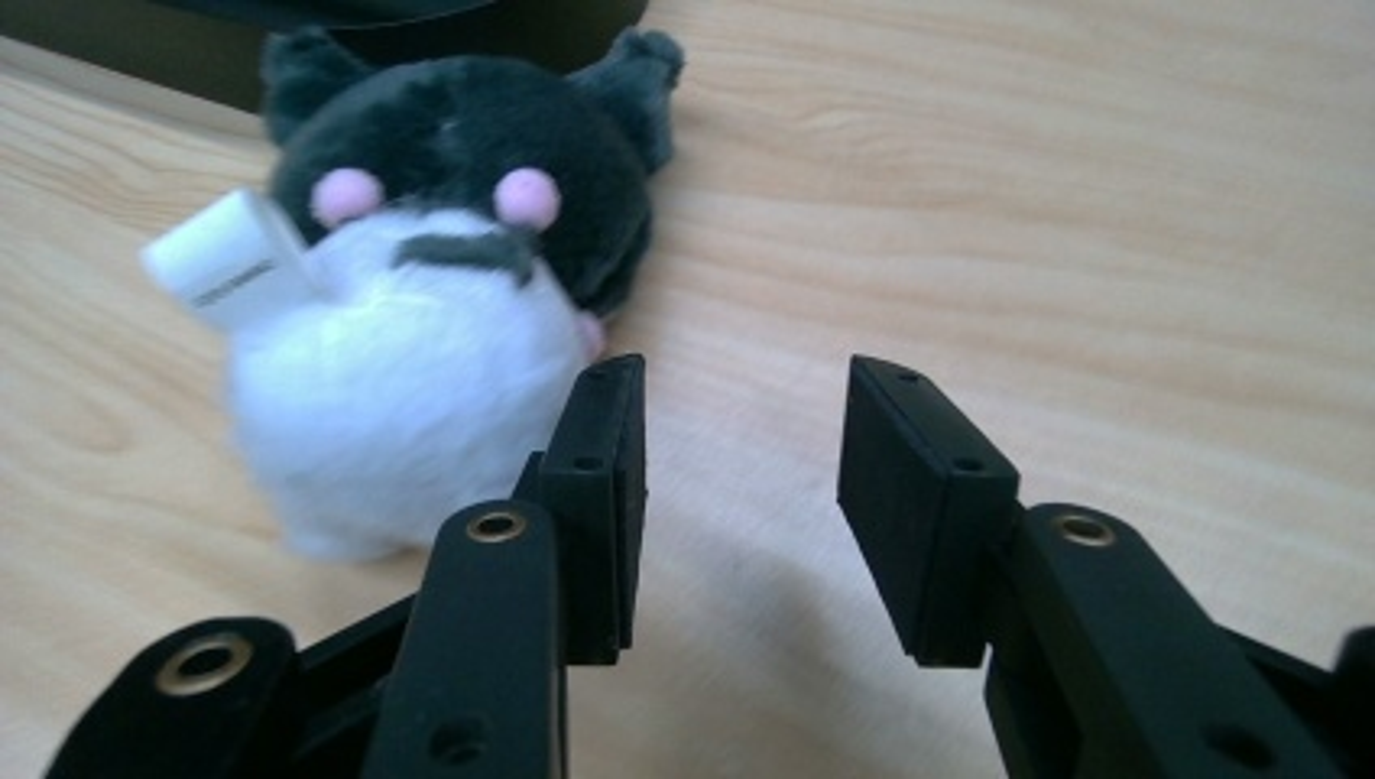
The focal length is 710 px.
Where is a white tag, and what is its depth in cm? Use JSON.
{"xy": [225, 264], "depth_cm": 8.6}
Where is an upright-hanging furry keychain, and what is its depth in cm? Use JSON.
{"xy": [406, 287], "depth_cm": 9.5}
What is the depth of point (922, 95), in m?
0.199
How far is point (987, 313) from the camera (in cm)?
15.7
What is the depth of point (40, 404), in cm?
14.9
